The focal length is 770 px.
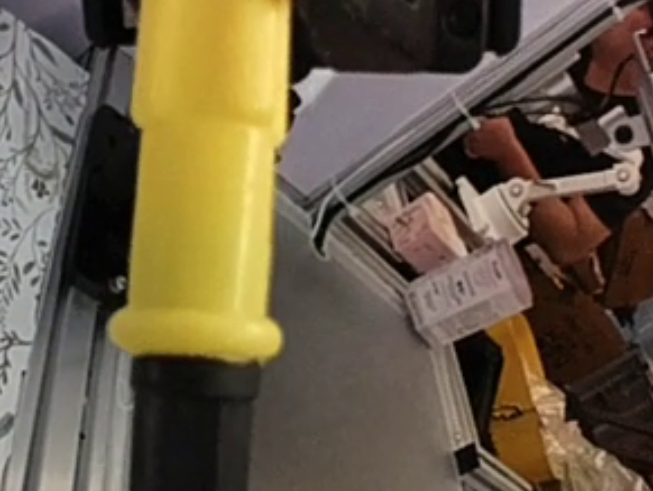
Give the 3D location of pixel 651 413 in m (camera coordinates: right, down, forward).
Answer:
(1.579, 0.773, 3.414)

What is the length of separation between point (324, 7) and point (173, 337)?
0.167 feet

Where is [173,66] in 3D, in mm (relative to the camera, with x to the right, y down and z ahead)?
(-16, -20, 80)

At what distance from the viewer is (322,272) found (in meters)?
0.764

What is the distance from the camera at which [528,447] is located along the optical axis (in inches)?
47.63

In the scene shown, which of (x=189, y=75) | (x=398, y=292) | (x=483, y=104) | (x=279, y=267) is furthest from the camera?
(x=398, y=292)

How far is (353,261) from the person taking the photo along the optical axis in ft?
2.780

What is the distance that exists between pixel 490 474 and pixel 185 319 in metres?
0.777

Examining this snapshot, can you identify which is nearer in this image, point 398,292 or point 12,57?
point 12,57

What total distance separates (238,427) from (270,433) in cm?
46.6

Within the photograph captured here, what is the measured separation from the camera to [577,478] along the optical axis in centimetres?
122.1

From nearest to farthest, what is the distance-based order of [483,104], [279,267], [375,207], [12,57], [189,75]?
[189,75] < [12,57] < [279,267] < [483,104] < [375,207]

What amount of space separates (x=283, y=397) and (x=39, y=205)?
9.23 inches

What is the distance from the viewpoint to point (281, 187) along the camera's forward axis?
80.3 centimetres

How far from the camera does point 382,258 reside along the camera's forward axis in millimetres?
939

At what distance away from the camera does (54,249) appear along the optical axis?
0.454 m

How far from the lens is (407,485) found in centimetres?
66.2

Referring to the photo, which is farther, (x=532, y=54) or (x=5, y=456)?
(x=532, y=54)

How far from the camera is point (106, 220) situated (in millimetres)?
491

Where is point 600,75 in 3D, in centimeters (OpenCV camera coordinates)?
(29.6, -17.9, 77.5)

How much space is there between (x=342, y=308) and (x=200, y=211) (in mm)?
683

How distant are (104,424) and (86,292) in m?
0.089
